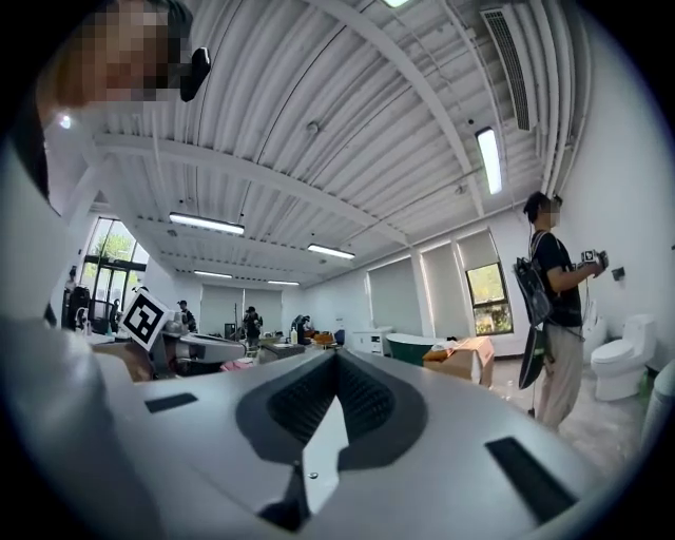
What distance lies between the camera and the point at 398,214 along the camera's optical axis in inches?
108.76

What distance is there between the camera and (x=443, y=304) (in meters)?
3.10

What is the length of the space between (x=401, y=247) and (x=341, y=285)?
2503 mm

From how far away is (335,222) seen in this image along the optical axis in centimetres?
286.9

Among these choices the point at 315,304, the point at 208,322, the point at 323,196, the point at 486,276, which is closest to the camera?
the point at 323,196

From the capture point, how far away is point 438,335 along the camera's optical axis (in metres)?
3.07

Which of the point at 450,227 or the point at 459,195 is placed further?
the point at 450,227

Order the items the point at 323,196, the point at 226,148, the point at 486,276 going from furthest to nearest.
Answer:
the point at 486,276 → the point at 323,196 → the point at 226,148

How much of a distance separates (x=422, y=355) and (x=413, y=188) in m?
2.87

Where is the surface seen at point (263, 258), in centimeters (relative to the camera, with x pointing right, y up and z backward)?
(-220.7, 37.6, -426.5)

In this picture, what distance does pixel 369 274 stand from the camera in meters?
4.74

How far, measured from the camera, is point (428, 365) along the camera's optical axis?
72.46 inches

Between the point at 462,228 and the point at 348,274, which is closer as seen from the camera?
the point at 462,228

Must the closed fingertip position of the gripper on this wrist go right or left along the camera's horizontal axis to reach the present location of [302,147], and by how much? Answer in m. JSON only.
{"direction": "left", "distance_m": 0.407}

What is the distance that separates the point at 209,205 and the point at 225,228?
18.81 inches

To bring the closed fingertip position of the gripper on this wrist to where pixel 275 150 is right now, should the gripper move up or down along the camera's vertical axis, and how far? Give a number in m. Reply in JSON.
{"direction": "up", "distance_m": 1.379}

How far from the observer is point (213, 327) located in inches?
162.61

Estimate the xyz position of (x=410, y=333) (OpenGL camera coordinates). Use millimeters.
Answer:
(1681, -1481, -3504)

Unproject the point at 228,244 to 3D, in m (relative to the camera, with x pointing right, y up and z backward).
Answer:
(-2.437, 0.608, -3.015)

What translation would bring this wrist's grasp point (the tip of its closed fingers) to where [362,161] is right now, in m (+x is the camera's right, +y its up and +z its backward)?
(0.265, 1.369, -1.563)

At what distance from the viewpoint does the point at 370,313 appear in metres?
4.41

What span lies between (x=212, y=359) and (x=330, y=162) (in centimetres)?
205.5

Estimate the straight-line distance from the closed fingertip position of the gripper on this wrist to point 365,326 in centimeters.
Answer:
466.8

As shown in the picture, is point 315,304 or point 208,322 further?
point 315,304

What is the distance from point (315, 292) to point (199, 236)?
4.31 m

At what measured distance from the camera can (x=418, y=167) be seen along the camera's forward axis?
67.78 inches

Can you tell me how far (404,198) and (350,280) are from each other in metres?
3.28
